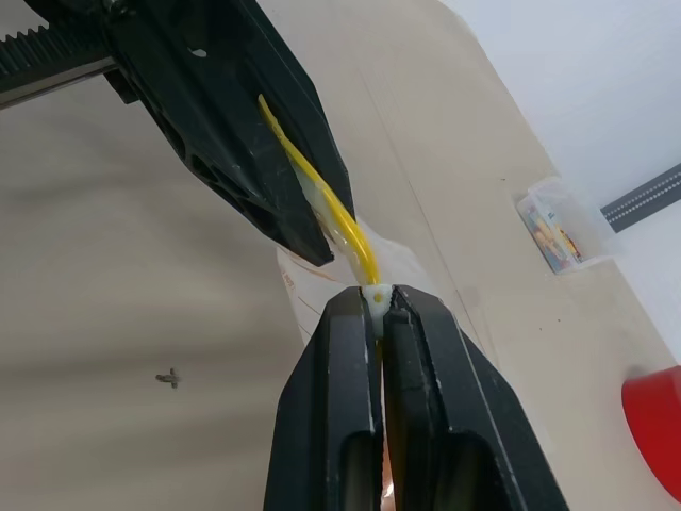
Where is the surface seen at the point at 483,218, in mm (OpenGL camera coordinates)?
(138, 34, -388)

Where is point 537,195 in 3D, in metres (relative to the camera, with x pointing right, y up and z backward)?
(0.245, 0.073, -0.504)

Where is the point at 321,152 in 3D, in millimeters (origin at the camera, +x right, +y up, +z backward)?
(-3, 26, -104)

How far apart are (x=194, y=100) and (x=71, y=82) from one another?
0.036 meters

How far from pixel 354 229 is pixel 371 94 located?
31.9 centimetres

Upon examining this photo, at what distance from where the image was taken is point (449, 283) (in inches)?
11.81

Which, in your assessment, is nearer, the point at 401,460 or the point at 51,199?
the point at 401,460

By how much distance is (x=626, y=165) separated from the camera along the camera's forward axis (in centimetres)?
72.8

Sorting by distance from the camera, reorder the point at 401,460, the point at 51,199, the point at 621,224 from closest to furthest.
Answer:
1. the point at 401,460
2. the point at 51,199
3. the point at 621,224

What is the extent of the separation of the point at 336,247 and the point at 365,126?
0.863 feet

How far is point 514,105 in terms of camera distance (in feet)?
2.270

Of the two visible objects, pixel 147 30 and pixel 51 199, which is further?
pixel 51 199

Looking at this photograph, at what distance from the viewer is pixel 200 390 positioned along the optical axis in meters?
0.157

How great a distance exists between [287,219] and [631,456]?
37.8 cm

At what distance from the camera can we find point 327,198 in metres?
0.101

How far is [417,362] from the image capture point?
67mm

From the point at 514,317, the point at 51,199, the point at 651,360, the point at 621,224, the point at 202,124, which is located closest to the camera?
the point at 202,124

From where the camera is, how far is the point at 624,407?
365mm

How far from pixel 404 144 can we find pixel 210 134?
0.300 meters

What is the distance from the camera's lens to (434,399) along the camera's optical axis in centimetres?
6.1

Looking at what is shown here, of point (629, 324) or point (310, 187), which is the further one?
point (629, 324)

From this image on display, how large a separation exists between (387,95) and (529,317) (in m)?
0.240

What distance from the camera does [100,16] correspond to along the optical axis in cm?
9.8
